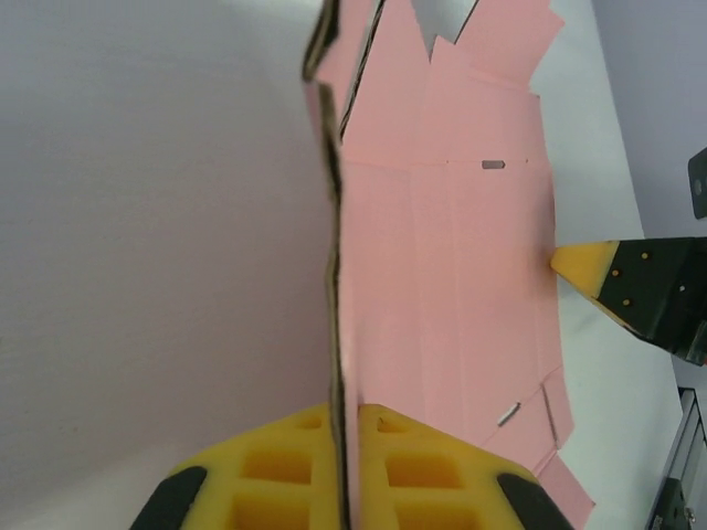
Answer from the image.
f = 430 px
### Need depth of pixel (588,118) from the camera. Report lengths in centimetres. Roughly is fine.
46 cm

### Find the distance between pixel (37,438) and the camera. Report lengths in centimetres. Roughly is fine.
10 cm

### In this picture, how far from the camera is pixel (277,414) in centimetres? Roughly is fine.
15 cm

### nearer the camera? pixel (308,31) or pixel (146,276)
pixel (146,276)

### How far does the camera sit from pixel (39,73) in centimetres? Roughly is fine.
12 cm

